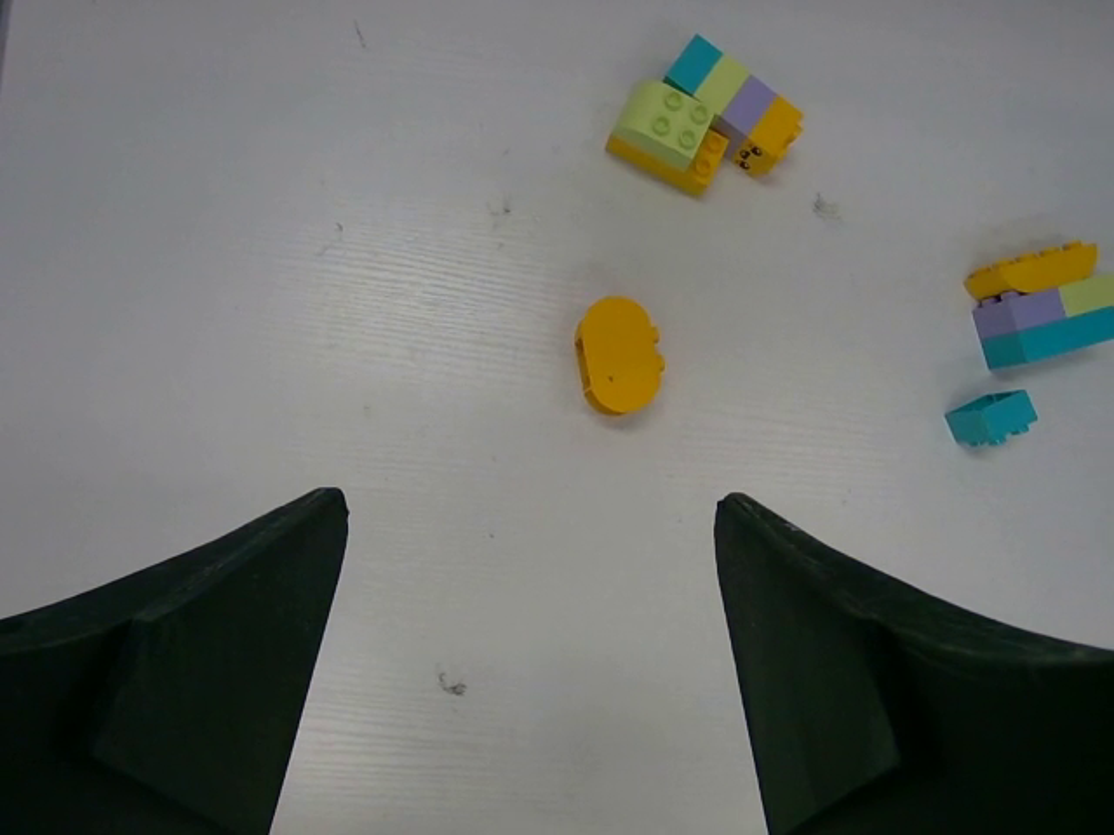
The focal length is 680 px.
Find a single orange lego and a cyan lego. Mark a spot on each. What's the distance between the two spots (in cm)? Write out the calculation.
Single orange lego: pixel (620, 355), depth: about 36.4 cm
Cyan lego: pixel (991, 418), depth: about 38.1 cm
Gap in the image plane: about 21.4 cm
Depth gap = 38.1 - 36.4 = 1.7 cm
Straight-line distance = sqrt(gap in the image plane^2 + depth gap^2) = sqrt(21.4^2 + 1.7^2) = 21.5 cm
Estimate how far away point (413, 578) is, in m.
0.379
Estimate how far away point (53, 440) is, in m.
0.369
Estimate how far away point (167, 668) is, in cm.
8.3
